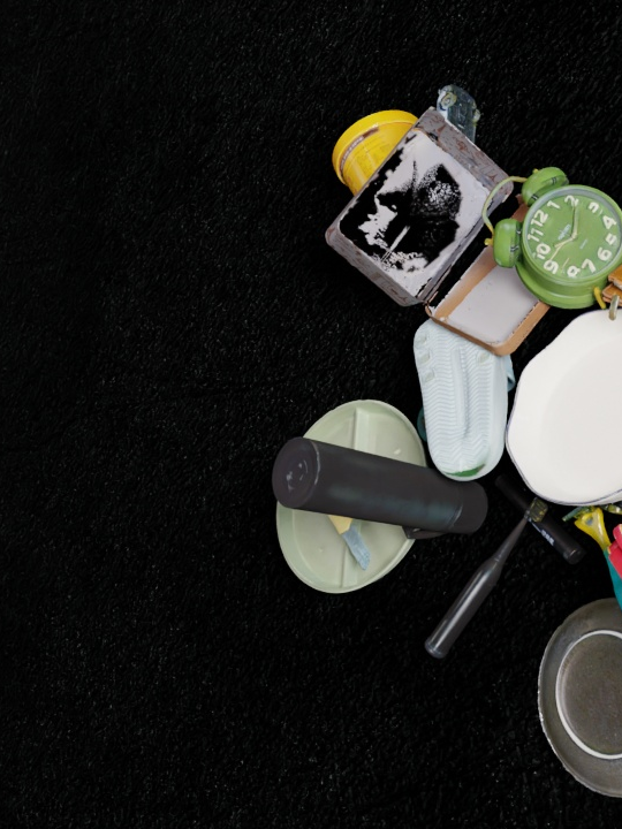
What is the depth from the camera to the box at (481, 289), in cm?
113.2
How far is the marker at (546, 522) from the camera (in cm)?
106.5
